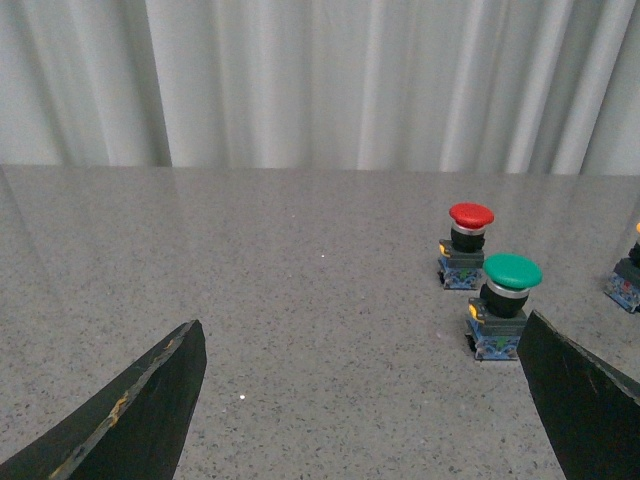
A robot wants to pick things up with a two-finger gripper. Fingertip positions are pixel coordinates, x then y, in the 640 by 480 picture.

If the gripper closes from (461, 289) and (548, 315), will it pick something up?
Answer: Yes

